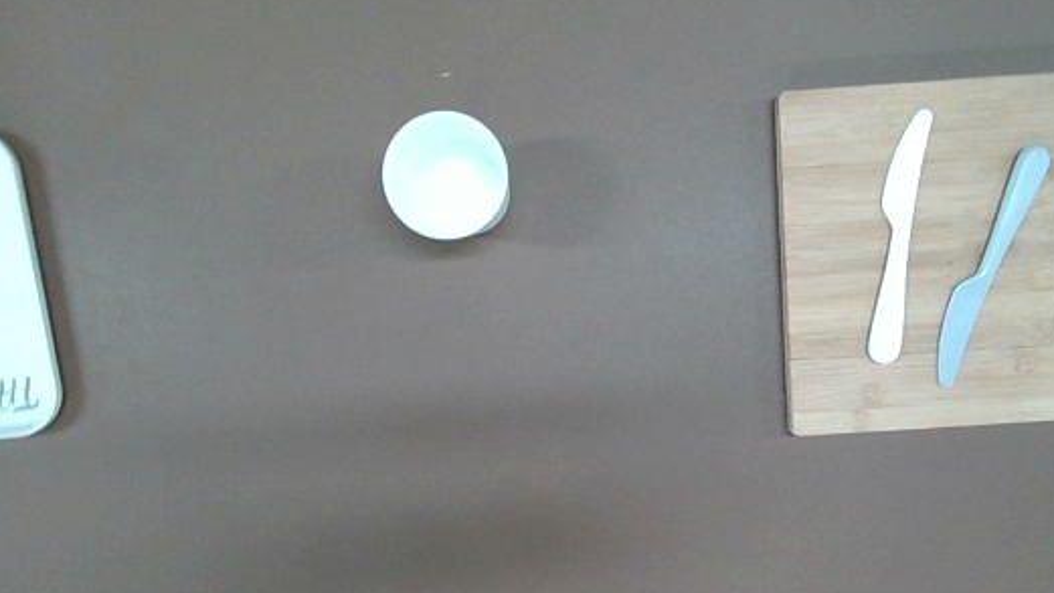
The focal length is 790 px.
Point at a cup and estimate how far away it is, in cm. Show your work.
Position in the image: (444, 162)
Edges: (446, 110), (446, 239)
Size in the image = 239 - 110 = 129 px
True size ≈ 8.0 cm
Depth = focal length · true size / size in the image = 790 · 8.0 / 129 = 49.0 cm
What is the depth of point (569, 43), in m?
0.545
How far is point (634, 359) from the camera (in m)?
0.574
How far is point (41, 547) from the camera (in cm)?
59.9
